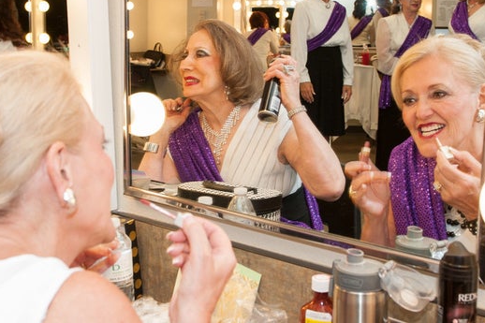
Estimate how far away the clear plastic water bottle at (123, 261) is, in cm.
137.8
